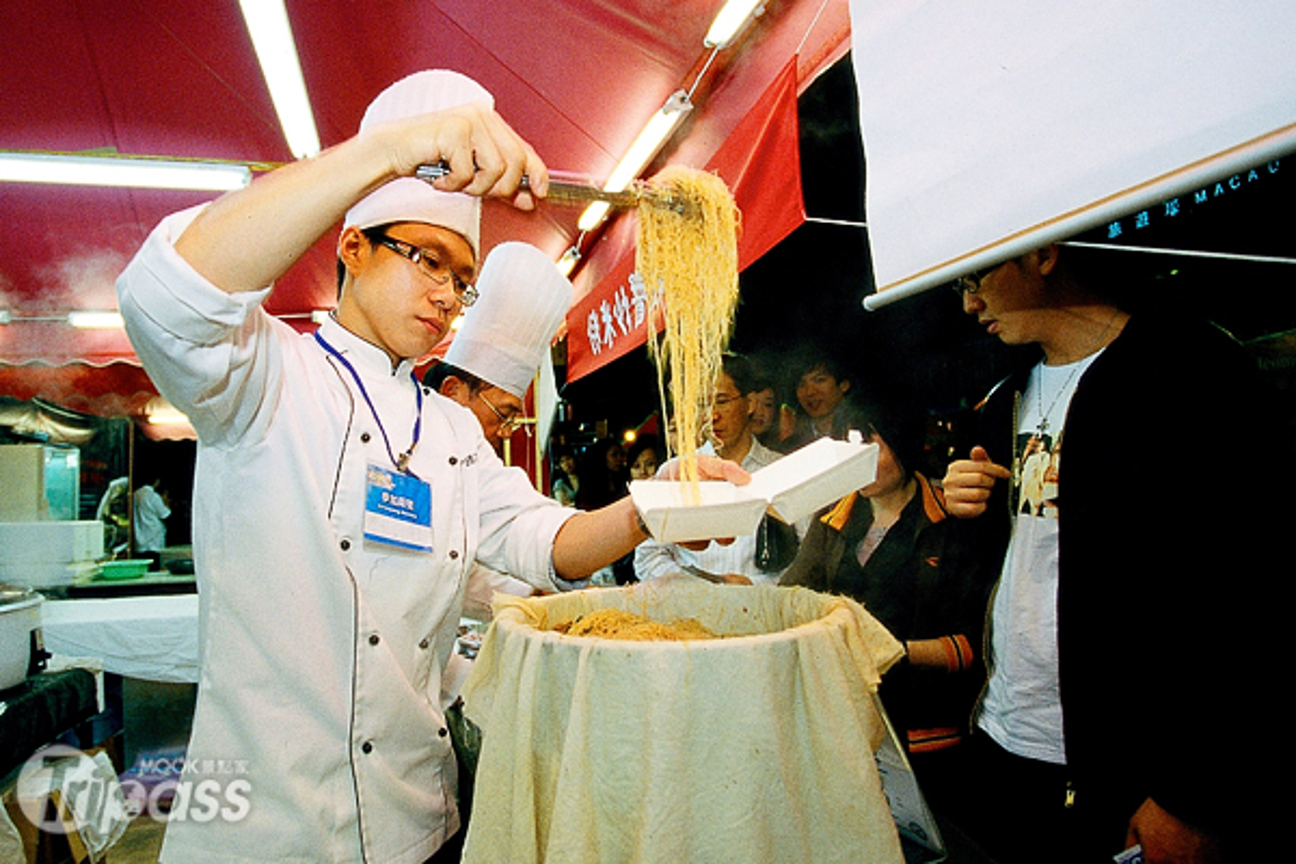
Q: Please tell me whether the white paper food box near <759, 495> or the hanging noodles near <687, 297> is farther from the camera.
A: The hanging noodles
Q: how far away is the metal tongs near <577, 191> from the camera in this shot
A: 103.3 cm
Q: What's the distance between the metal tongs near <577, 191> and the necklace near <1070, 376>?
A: 79.8 cm
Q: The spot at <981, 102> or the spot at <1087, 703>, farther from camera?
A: The spot at <1087, 703>
